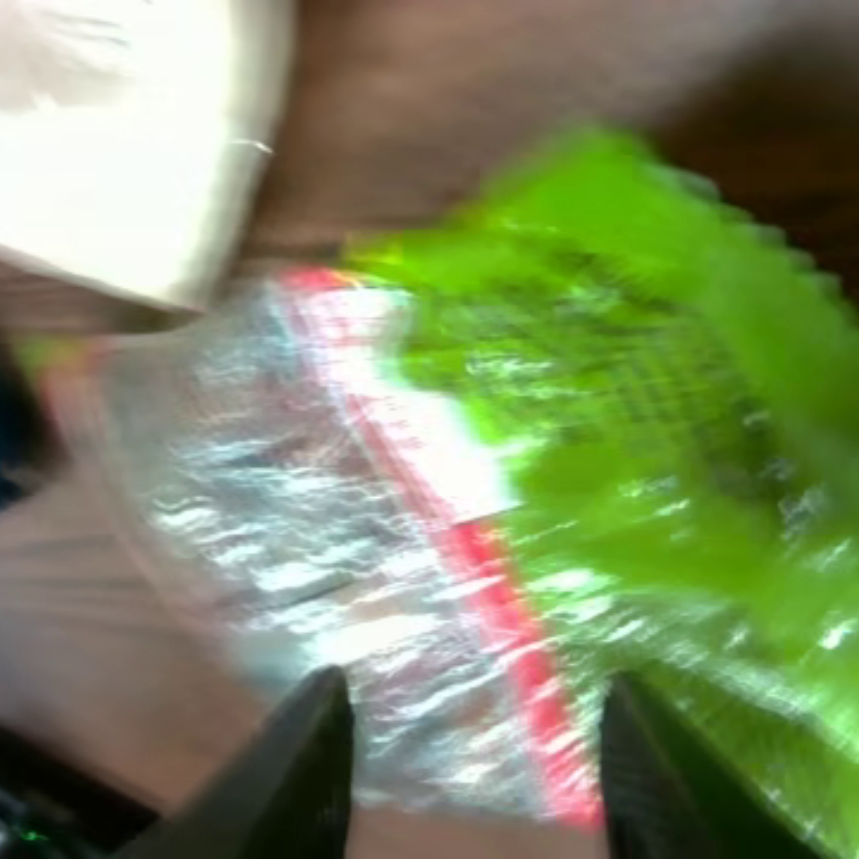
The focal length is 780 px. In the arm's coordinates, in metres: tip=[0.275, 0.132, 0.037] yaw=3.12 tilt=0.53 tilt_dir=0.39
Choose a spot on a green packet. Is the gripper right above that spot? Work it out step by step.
Green packet: at (726, 569)
Where the gripper would land: (614, 479)
Offset right in the picture ≈ 0.023 m
Offset up in the picture ≈ 0.008 m (as if seen from straight overhead; perspective puts the point's pixel below the landing spot)
Picture right, in the arm's axes = (cos(yaw), sin(yaw)) = (cos(3.12), sin(3.12)) = (-1.000, 0.022)
Picture up, in the arm's axes = (-sin(yaw), cos(yaw)) = (-0.022, -1.000)
Move = offset right * picture right + offset up * picture up = 0.023 * (-1.000, 0.022) + 0.008 * (-0.022, -1.000) = (-0.023, -0.007) m
Goal = tip + move = (0.275, 0.132) + (-0.023, -0.007) = (0.252, 0.125) m
Distance to move = sqrt((-0.023)^2 + (-0.007)^2) = 0.024 m
Lined up (within 0.02 m)? 0.024 >= 0.02, so no
